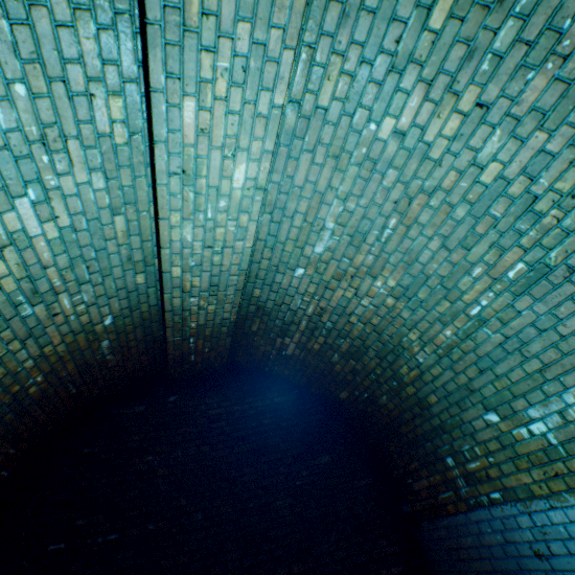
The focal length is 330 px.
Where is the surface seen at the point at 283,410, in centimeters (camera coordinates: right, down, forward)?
(-6, 179, 481)

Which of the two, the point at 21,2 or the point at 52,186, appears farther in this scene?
the point at 52,186

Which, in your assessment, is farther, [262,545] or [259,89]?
[262,545]

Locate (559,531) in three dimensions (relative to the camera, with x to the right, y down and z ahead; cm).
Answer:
(199, 179, 249)

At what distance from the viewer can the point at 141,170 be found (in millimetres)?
2352

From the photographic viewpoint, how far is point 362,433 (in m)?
4.60

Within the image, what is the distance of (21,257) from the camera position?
7.27 ft

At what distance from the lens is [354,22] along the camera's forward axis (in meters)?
1.96

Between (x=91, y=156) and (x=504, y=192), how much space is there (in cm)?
269

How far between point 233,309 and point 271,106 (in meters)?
2.22

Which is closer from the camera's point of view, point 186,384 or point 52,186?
point 52,186

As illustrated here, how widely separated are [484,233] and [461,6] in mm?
1357

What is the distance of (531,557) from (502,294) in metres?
2.13

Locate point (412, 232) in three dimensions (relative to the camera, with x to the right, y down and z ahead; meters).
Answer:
(1.01, -0.44, 2.77)

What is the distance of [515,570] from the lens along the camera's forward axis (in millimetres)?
2812

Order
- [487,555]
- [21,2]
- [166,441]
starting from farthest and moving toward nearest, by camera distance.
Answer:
[166,441] → [487,555] → [21,2]

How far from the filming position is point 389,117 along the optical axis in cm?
230

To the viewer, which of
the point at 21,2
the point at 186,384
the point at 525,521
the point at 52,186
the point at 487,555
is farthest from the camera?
the point at 186,384

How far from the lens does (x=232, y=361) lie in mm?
4979

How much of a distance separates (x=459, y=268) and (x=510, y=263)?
344mm

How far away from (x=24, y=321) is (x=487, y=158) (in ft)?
11.6

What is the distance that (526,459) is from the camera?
268 centimetres

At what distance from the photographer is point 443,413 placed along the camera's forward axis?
3.35m
